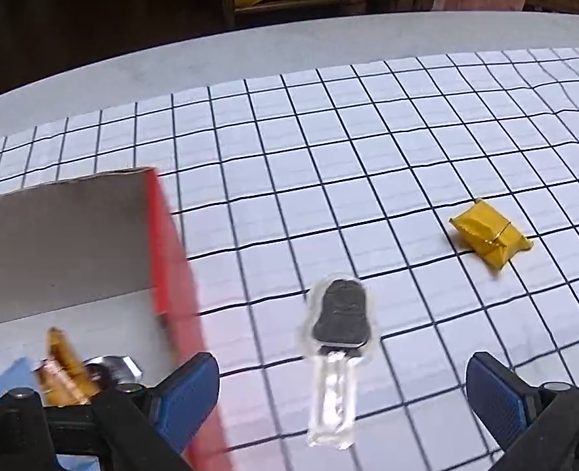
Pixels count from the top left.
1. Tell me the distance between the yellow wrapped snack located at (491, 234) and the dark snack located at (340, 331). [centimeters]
12.8
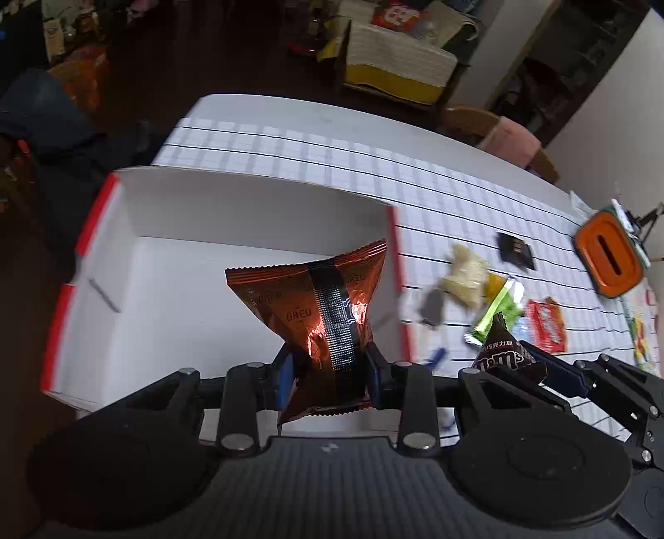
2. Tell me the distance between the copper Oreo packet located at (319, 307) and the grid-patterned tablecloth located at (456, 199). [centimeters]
44.7
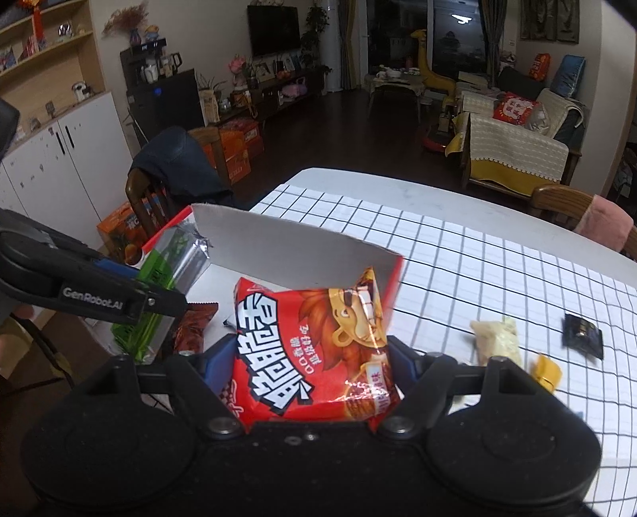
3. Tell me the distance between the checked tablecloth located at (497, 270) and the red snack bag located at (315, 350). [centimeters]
38.3
